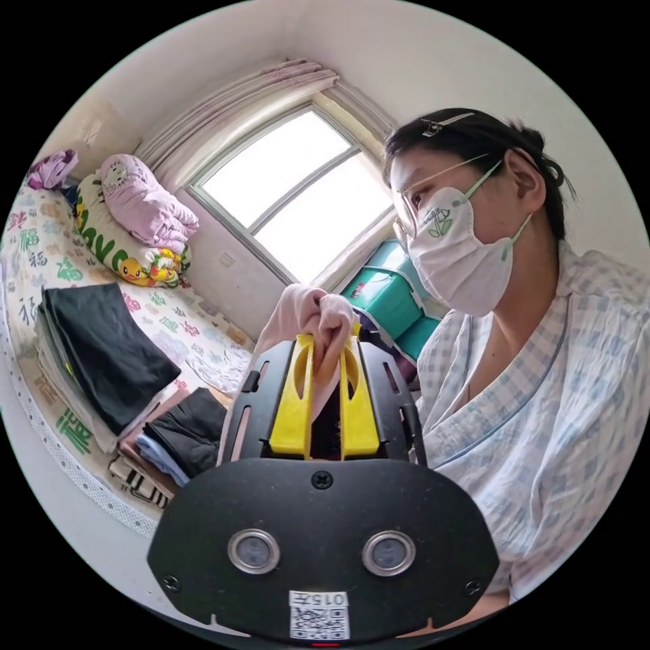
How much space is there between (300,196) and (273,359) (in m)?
1.669

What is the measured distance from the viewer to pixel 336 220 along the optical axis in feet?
4.741

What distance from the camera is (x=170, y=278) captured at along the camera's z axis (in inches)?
32.75

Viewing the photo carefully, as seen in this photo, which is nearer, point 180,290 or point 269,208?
point 180,290

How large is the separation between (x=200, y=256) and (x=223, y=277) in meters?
0.231

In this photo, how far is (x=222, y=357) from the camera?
0.898 meters

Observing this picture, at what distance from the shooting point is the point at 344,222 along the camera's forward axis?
4.798 feet

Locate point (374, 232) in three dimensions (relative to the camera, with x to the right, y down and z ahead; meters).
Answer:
(0.334, -0.709, 1.225)

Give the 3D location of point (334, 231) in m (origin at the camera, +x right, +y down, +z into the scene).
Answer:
(0.059, -0.843, 1.472)

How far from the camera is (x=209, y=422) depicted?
0.412 metres

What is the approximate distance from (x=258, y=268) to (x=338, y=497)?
139.8 centimetres

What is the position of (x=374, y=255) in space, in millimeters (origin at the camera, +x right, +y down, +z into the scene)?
(331, -541, 1256)

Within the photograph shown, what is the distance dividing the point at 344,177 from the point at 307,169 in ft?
1.082

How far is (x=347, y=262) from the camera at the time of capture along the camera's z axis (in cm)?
122.3

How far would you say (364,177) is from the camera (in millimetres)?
1360

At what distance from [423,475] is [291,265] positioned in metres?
1.586

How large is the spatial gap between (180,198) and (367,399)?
1.669m

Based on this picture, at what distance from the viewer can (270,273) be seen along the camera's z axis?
1286mm

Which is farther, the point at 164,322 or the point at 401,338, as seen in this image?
the point at 401,338

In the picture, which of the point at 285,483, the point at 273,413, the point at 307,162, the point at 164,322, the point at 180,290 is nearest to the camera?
the point at 285,483

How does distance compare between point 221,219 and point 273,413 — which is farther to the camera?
point 221,219

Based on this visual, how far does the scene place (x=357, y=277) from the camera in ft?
3.999

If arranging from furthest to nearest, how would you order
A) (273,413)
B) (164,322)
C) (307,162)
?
(307,162) > (164,322) > (273,413)
